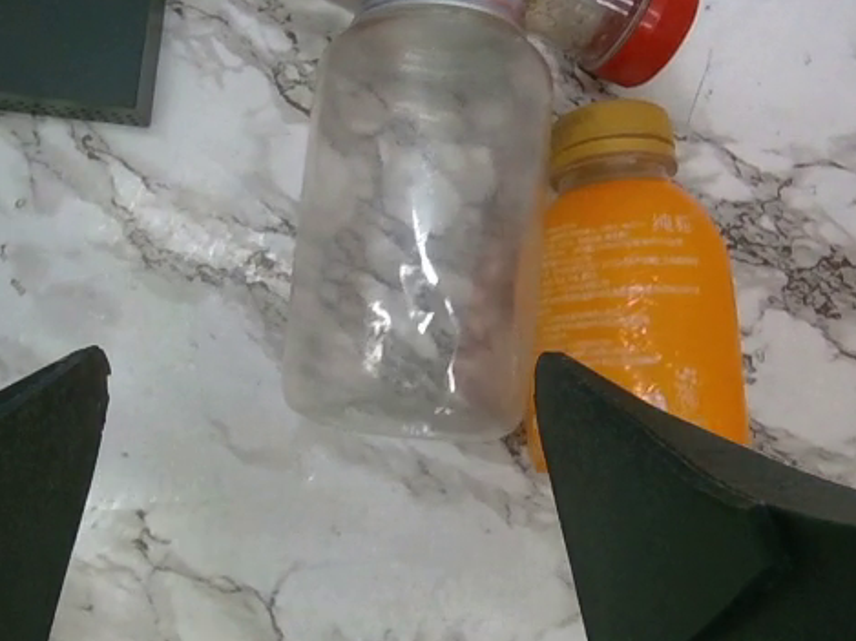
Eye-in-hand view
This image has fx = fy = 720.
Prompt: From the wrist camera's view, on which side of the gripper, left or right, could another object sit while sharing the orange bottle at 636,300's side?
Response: right

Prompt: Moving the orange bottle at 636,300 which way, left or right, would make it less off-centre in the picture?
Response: left

